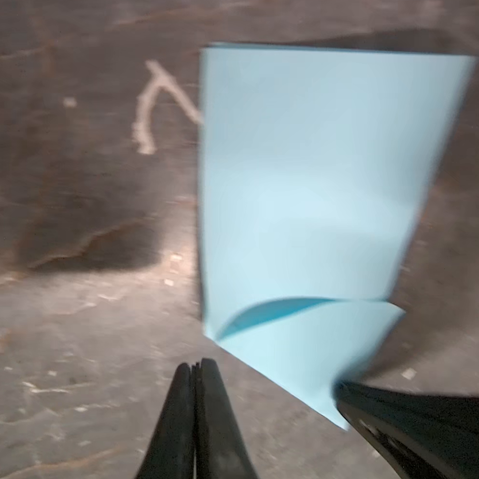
vertical offset, wrist-cam image, gripper line to the blue paper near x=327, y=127 Answer: 5.6 cm up
Horizontally speaking, is the blue paper right of the tool tip? Answer: yes
From the camera, how far is the blue paper? Answer: approximately 11.8 cm
